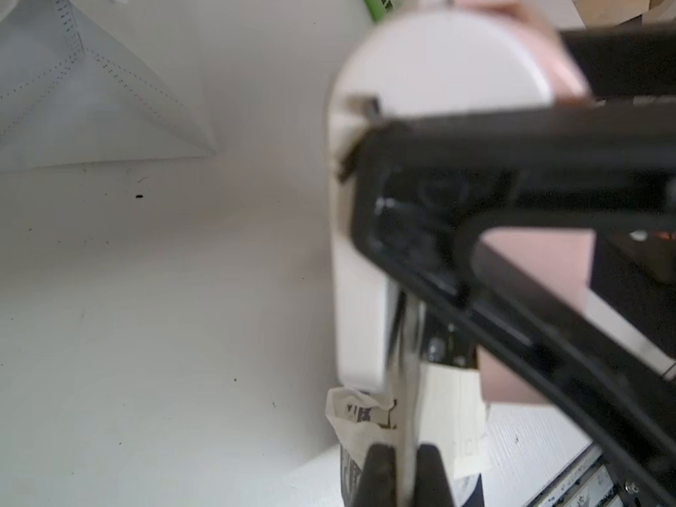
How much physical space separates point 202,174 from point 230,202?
0.032 metres

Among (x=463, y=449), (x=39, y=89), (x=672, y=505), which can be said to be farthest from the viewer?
(x=39, y=89)

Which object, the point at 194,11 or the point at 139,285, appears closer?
the point at 139,285

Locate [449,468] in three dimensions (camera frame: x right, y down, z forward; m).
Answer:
(0.035, 0.061, 0.133)

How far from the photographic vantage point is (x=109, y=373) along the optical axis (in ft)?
1.102

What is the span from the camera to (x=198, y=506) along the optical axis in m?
0.330

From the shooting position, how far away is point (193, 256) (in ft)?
1.213

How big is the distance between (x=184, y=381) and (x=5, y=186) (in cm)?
18.2

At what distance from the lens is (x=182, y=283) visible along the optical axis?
14.25 inches

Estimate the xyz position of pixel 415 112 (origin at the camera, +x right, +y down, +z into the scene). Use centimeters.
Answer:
(1.1, -1.8, 5.6)

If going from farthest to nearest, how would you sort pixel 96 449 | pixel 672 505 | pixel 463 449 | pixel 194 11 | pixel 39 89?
pixel 194 11, pixel 96 449, pixel 39 89, pixel 463 449, pixel 672 505

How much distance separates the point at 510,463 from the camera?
39.7 cm

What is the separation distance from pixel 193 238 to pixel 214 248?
0.017m

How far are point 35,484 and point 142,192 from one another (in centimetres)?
19.2

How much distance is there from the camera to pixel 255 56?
1.416 ft

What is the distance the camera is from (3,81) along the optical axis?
277mm

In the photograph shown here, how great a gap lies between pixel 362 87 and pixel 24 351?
349 mm

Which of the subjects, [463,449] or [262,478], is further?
[262,478]

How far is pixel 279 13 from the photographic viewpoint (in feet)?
1.486

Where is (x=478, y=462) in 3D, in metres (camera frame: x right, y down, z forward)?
(0.048, 0.065, 0.144)

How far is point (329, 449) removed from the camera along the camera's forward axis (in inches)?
14.18

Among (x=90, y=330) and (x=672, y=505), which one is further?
(x=90, y=330)

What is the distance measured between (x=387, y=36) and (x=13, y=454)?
1.175ft
